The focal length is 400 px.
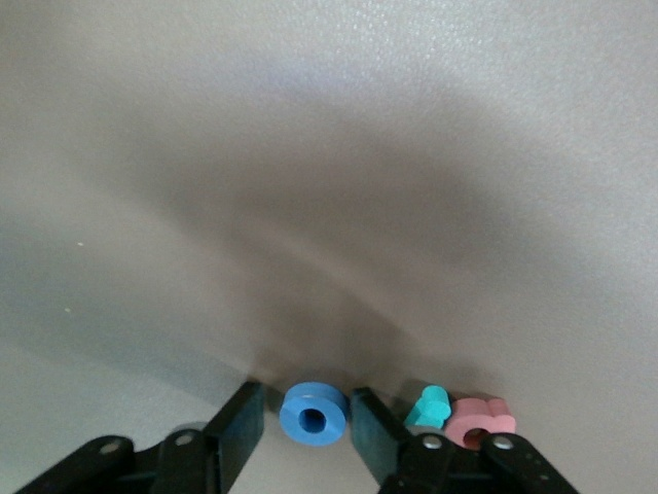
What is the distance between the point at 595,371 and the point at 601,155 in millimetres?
74

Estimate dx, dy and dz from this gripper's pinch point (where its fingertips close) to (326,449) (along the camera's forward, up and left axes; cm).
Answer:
(-0.4, -1.8, -0.8)

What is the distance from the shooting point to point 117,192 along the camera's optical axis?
0.128 meters

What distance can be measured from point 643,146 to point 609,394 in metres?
0.085

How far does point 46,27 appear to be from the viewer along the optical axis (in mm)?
112

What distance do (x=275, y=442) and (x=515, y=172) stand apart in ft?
0.442

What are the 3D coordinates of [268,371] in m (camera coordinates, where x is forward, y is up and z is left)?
(0.149, -0.045, 0.024)

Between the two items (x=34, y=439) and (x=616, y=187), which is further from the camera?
(x=34, y=439)

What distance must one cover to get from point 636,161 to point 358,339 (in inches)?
3.88

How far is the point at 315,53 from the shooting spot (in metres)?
0.108

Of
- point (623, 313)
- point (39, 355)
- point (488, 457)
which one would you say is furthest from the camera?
point (39, 355)

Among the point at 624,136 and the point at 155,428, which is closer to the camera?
the point at 624,136

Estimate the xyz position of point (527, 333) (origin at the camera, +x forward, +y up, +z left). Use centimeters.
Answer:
(13.3, -2.8, -6.5)

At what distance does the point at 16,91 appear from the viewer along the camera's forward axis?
12.0cm

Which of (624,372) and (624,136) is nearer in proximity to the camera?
(624,136)

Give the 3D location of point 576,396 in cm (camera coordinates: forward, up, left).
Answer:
(14.0, -5.1, -8.6)

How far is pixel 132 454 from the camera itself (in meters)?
0.105

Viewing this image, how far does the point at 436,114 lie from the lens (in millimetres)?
111

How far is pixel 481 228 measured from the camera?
0.121m

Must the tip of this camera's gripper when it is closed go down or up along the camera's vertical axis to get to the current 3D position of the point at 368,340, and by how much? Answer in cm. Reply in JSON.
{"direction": "up", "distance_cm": 3.1}

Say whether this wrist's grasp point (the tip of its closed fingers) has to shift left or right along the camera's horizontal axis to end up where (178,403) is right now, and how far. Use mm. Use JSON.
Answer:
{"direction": "left", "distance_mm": 52}

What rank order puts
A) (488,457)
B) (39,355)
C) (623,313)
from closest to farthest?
(488,457)
(623,313)
(39,355)

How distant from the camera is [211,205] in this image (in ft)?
0.416

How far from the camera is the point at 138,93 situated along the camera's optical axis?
11.6cm

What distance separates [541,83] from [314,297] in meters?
0.092

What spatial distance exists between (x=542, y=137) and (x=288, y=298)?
0.300 feet

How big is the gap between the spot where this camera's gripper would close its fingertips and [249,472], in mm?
42
